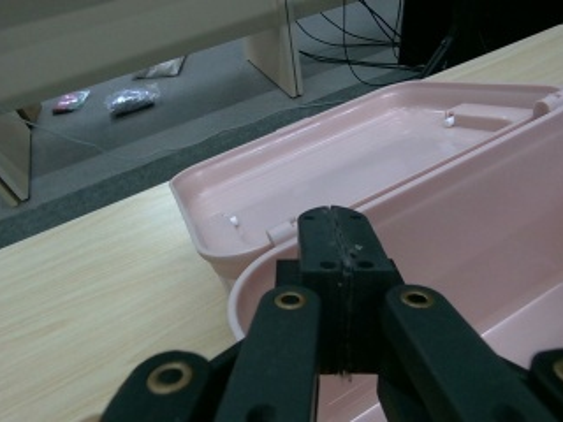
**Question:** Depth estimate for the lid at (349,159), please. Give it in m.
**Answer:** Approximately 0.348 meters

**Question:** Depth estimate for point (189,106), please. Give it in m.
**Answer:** Approximately 1.812 meters

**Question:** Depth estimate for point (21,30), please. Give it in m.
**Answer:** Approximately 1.177 meters

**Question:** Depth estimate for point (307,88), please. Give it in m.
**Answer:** Approximately 1.767 meters

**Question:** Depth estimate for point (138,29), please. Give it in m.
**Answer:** Approximately 1.295 meters

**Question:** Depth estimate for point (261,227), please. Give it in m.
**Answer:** Approximately 0.295 meters

